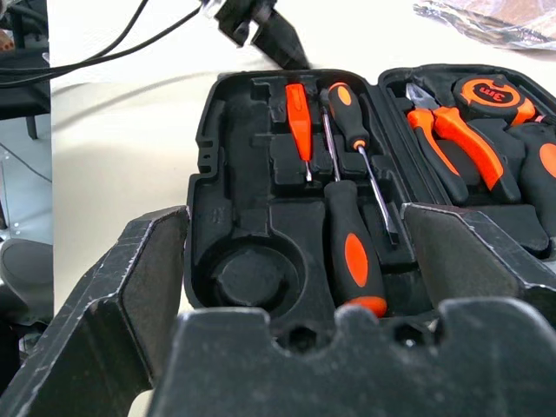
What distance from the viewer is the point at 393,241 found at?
19.9 cm

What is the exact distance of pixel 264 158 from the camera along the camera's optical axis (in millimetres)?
262

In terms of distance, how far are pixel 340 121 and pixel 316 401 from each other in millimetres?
257

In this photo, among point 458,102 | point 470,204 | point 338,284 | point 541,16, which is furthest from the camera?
point 541,16

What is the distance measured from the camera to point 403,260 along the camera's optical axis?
19.3cm

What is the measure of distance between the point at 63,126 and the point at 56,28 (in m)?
0.220

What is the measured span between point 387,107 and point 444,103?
53 millimetres

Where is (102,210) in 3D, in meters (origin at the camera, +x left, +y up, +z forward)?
(0.120, -0.003, 0.238)

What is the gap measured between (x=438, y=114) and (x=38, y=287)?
1.202ft

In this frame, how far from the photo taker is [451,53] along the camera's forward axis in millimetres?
395

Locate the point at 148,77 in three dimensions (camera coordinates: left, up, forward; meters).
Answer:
(0.133, 0.135, 0.360)

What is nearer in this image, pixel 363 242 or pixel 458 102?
pixel 363 242

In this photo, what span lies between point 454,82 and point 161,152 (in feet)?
0.865

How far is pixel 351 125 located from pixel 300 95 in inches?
2.16

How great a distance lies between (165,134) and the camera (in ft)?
0.966

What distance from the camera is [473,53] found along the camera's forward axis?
395mm

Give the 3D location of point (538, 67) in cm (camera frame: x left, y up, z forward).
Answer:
(-28.4, 15.1, 37.2)

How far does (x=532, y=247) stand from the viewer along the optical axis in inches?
7.58

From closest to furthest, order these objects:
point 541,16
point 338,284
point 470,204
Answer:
1. point 338,284
2. point 470,204
3. point 541,16

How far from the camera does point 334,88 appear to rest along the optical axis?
0.302 meters

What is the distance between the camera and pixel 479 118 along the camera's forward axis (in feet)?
0.889

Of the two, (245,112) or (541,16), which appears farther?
(541,16)

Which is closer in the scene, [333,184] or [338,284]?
[338,284]
